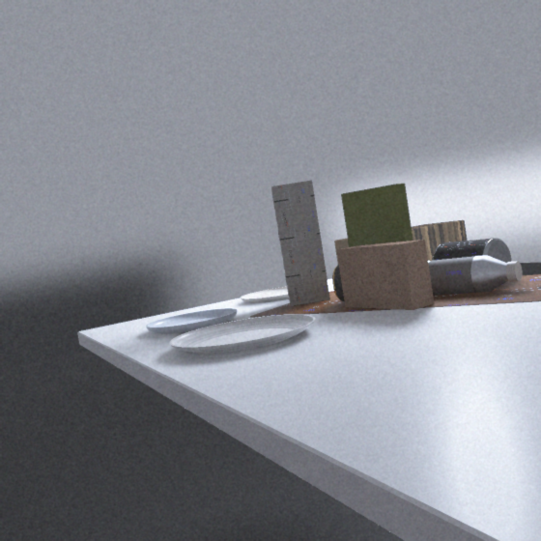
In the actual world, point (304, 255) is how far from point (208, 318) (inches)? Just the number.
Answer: 8
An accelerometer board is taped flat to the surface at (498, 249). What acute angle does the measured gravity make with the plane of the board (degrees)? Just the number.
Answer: 0
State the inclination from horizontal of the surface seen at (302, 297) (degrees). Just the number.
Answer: 90
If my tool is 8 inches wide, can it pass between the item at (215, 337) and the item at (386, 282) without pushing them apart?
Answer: no
